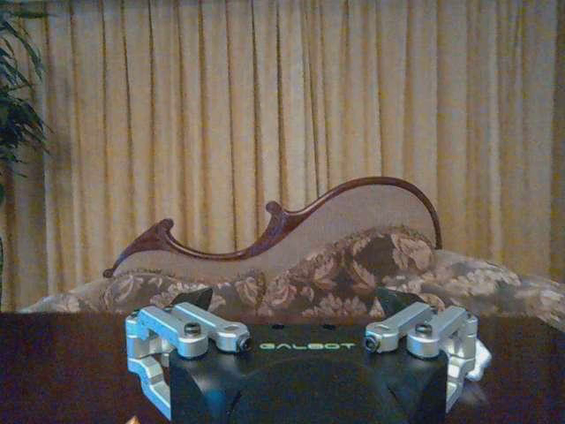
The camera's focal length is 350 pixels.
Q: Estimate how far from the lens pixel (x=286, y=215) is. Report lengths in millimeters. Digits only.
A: 1751
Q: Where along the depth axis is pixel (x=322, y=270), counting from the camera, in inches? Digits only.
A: 57.4
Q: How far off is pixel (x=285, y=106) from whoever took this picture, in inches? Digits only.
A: 86.5
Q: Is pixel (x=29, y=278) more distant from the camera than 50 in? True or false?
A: True.
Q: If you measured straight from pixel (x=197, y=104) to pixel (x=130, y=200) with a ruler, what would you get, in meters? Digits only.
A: 0.803
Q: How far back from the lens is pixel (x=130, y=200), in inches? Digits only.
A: 93.3
